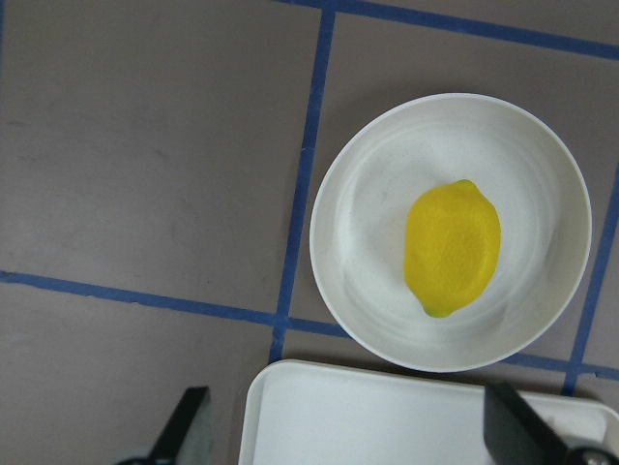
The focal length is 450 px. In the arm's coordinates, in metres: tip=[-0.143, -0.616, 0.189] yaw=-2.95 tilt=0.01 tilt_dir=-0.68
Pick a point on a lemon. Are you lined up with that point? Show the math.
Lemon: at (452, 248)
Where the gripper would land: (330, 288)
Error right in the picture ≈ 0.076 m
Error up in the picture ≈ 0.033 m
Picture right, in the arm's axes = (cos(yaw), sin(yaw)) = (cos(-2.95), sin(-2.95)) = (-0.982, -0.190)
Picture up, in the arm's axes = (-sin(yaw), cos(yaw)) = (0.190, -0.982)
Move = error right * picture right + error up * picture up = 0.076 * (-0.982, -0.190) + 0.033 * (0.190, -0.982) = (-0.068, -0.047) m
Target = tip + move = (-0.143, -0.616) + (-0.068, -0.047) = (-0.211, -0.663) m
Length of the move = sqrt((-0.068)^2 + (-0.047)^2) = 0.083 m
Lined up (within 0.02 m)? 0.083 >= 0.02, so no
